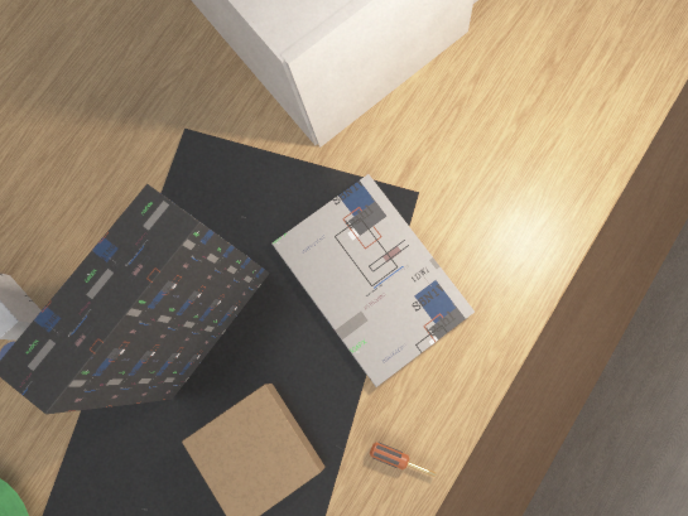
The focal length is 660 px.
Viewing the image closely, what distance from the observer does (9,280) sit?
845mm

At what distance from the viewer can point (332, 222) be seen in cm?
81.7

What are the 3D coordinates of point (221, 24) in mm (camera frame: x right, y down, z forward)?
(-148, -285, 810)

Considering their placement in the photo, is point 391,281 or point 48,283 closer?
point 391,281

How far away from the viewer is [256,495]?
74.3cm

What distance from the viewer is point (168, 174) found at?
2.833ft

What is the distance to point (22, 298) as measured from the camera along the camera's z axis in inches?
32.71

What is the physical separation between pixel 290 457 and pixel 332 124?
1.306 feet

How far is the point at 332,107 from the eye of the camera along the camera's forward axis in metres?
0.775

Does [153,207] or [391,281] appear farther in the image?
[391,281]

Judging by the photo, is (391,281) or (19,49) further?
(19,49)

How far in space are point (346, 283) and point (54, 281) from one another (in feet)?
1.200

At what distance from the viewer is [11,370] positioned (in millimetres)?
545

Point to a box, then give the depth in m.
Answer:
[253,456], 0.751 m

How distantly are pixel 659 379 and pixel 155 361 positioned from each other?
824 millimetres

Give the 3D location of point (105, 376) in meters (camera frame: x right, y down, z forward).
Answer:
(-0.205, 0.102, 0.590)

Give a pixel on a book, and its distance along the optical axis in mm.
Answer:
[373, 279], 800 mm

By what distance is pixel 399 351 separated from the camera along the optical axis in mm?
782

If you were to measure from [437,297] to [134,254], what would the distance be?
1.223ft
